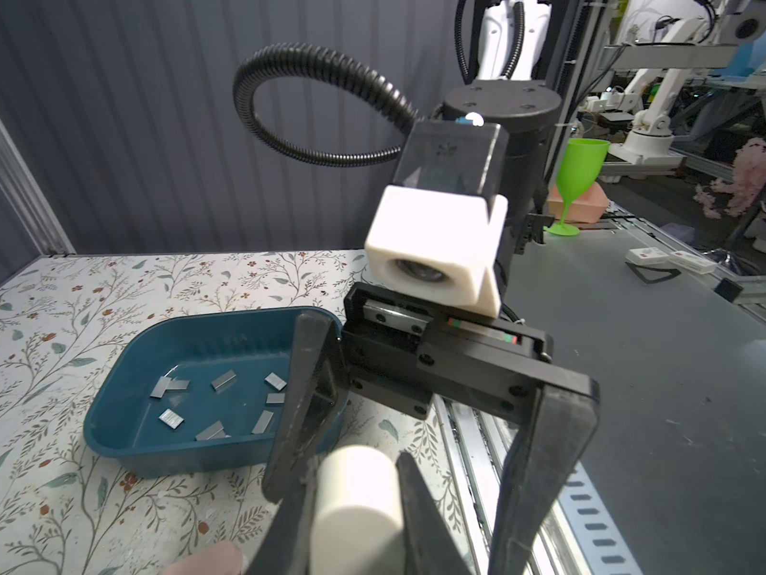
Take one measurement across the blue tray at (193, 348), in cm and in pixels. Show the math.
Real size ≈ 16.9 cm
Edge pixels: (205, 315), (221, 469)
Size in pixels = √((221 − 205)² + (469 − 315)²) = 155 px
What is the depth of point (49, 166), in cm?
61.6
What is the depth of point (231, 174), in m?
0.631
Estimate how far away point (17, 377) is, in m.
0.411
